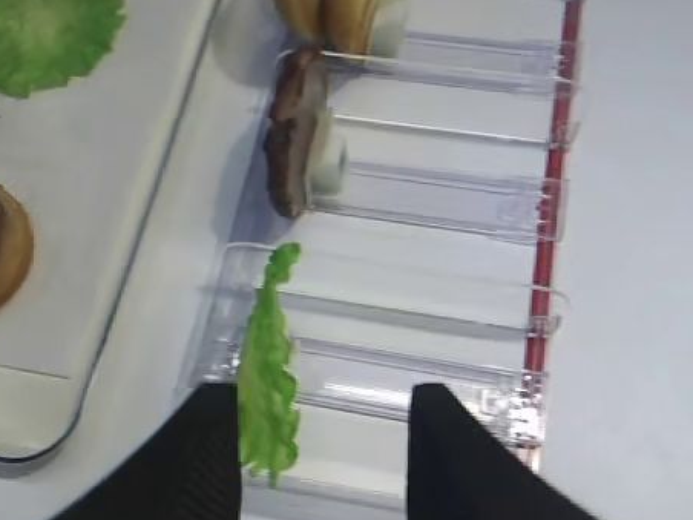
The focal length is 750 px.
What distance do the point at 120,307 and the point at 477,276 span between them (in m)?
0.20

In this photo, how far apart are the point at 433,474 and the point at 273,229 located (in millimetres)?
348

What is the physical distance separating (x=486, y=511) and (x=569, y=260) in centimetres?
36.5

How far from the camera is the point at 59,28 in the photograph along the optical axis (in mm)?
499

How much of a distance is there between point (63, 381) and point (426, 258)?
8.31 inches

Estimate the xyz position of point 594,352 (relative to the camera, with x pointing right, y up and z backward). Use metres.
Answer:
(0.132, -0.049, -0.404)

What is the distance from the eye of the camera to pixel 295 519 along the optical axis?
0.37 meters

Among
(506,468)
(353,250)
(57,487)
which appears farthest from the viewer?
(353,250)

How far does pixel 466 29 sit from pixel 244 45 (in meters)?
0.14

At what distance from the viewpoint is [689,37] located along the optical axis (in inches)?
19.02

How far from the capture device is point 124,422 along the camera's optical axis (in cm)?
39.5

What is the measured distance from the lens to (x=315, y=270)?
42.7cm

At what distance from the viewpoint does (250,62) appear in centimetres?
48.8

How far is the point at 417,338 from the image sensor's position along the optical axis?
410 millimetres

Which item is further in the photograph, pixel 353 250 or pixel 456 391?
pixel 353 250

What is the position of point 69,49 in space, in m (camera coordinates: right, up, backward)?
(-0.182, 0.138, -0.492)

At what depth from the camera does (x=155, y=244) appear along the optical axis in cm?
43.7

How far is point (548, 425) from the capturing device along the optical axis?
38.9cm

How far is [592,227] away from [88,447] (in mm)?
303

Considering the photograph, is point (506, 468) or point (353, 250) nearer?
point (506, 468)

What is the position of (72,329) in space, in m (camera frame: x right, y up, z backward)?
(-0.152, -0.038, -0.413)

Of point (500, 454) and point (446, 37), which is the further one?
point (446, 37)

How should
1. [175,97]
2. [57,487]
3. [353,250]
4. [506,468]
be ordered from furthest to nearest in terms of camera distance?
[175,97], [353,250], [57,487], [506,468]
